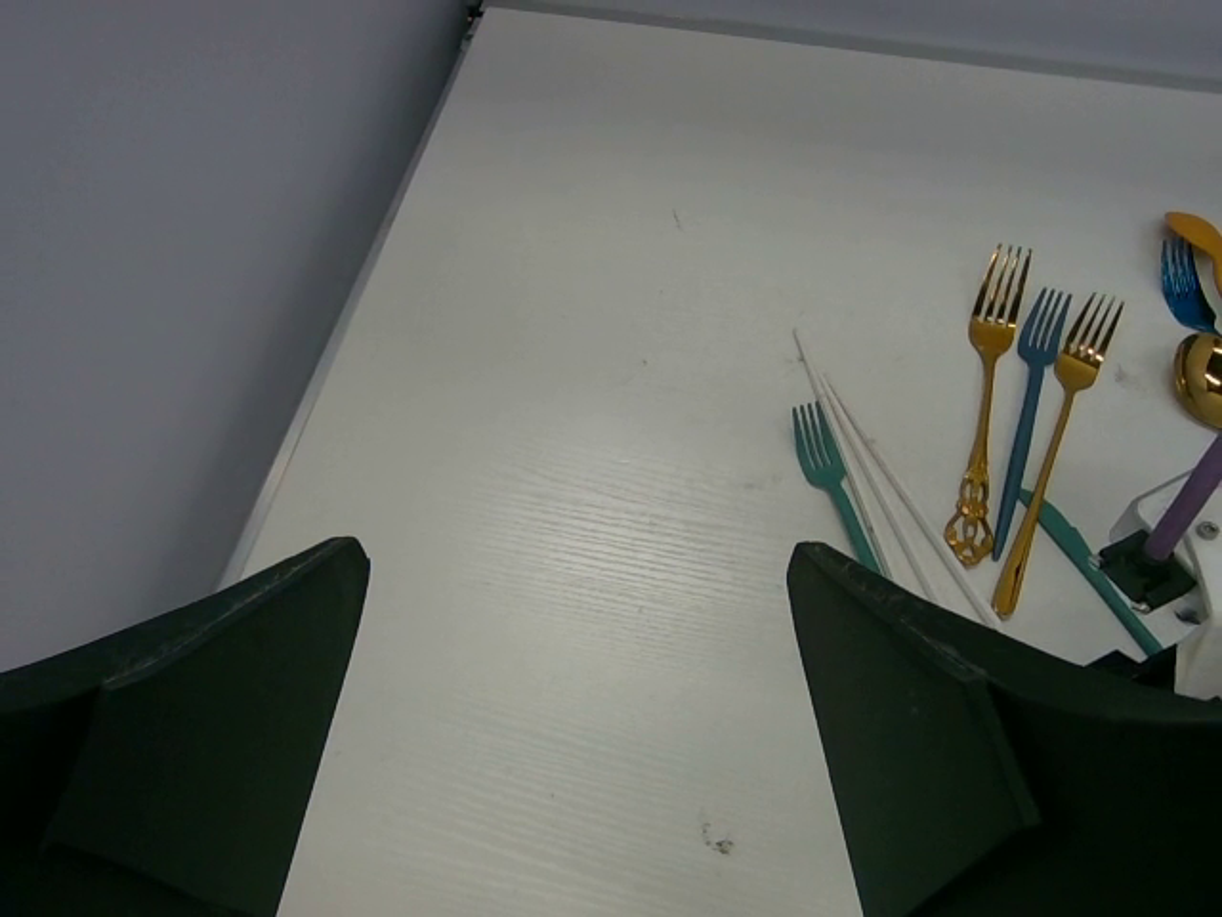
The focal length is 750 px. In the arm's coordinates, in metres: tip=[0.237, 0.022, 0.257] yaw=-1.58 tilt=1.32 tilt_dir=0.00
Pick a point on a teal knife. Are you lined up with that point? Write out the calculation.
Teal knife: at (1054, 524)
Where the gripper would land if lowered vertically: (615, 713)
Offset right in the picture ≈ 0.240 m
Offset up in the picture ≈ 0.097 m
Picture right, in the arm's axes = (cos(yaw), sin(yaw)) = (cos(-1.58), sin(-1.58)) = (-0.009, -1.000)
Picture up, in the arm's axes = (-sin(yaw), cos(yaw)) = (1.000, -0.009)
Move = offset right · picture right + offset up · picture up = 0.240 · (-0.009, -1.000) + 0.097 · (1.000, -0.009) = (0.095, -0.241) m
New position = tip + move = (0.237, 0.022) + (0.095, -0.241) = (0.332, -0.219) m
Distance to move = √(0.095² + (-0.241)²) = 0.259 m
Lined up (within 0.02 m)? 0.259 ≥ 0.02, so no
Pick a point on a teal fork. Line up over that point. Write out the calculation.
Teal fork: at (821, 459)
Where the gripper would land if lowered vertically: (615, 713)
Offset right in the picture ≈ 0.119 m
Offset up in the picture ≈ 0.139 m
Picture right, in the arm's axes = (cos(yaw), sin(yaw)) = (cos(-1.58), sin(-1.58)) = (-0.009, -1.000)
Picture up, in the arm's axes = (-sin(yaw), cos(yaw)) = (1.000, -0.009)
Move = offset right · picture right + offset up · picture up = 0.119 · (-0.009, -1.000) + 0.139 · (1.000, -0.009) = (0.138, -0.120) m
New position = tip + move = (0.237, 0.022) + (0.138, -0.120) = (0.375, -0.098) m
Distance to move = √(0.138² + (-0.120)²) = 0.183 m
Lined up before the move (within 0.02 m)? 0.183 ≥ 0.02, so no
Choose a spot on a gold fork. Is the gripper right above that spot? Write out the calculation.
Gold fork: at (995, 314)
Where the gripper would land if lowered vertically: (615, 713)
Offset right in the picture ≈ 0.236 m
Offset up in the picture ≈ 0.235 m
Picture right, in the arm's axes = (cos(yaw), sin(yaw)) = (cos(-1.58), sin(-1.58)) = (-0.009, -1.000)
Picture up, in the arm's axes = (-sin(yaw), cos(yaw)) = (1.000, -0.009)
Move = offset right · picture right + offset up · picture up = 0.236 · (-0.009, -1.000) + 0.235 · (1.000, -0.009) = (0.233, -0.238) m
New position = tip + move = (0.237, 0.022) + (0.233, -0.238) = (0.470, -0.216) m
Distance to move = √(0.233² + (-0.238)²) = 0.333 m
Lined up (within 0.02 m)? 0.333 ≥ 0.02, so no
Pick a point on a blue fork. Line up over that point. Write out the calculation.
Blue fork: at (1045, 323)
Where the gripper would land if lowered vertically: (615, 713)
Offset right in the picture ≈ 0.265 m
Offset up in the picture ≈ 0.227 m
Picture right, in the arm's axes = (cos(yaw), sin(yaw)) = (cos(-1.58), sin(-1.58)) = (-0.009, -1.000)
Picture up, in the arm's axes = (-sin(yaw), cos(yaw)) = (1.000, -0.009)
Move = offset right · picture right + offset up · picture up = 0.265 · (-0.009, -1.000) + 0.227 · (1.000, -0.009) = (0.225, -0.267) m
New position = tip + move = (0.237, 0.022) + (0.225, -0.267) = (0.462, -0.245) m
Distance to move = √(0.225² + (-0.267)²) = 0.349 m
Lined up before the move (within 0.02 m)? 0.349 ≥ 0.02, so no
